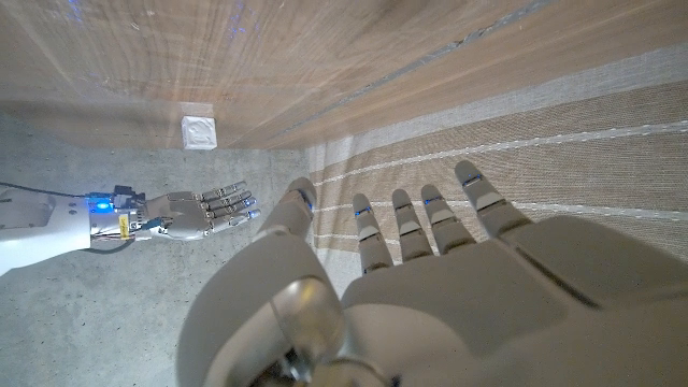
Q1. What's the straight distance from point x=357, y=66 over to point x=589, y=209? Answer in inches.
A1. 16.4

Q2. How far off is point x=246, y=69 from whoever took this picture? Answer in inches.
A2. 11.4

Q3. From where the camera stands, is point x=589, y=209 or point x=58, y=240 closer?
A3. point x=58, y=240

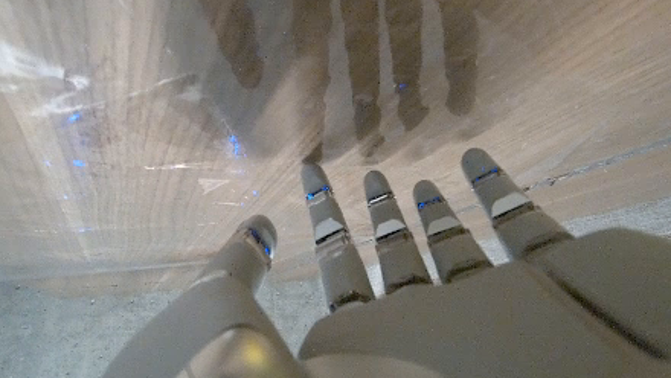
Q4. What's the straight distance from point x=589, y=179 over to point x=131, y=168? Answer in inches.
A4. 14.4

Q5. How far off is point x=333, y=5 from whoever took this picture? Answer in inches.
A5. 3.8

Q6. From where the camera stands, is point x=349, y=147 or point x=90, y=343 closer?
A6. point x=349, y=147

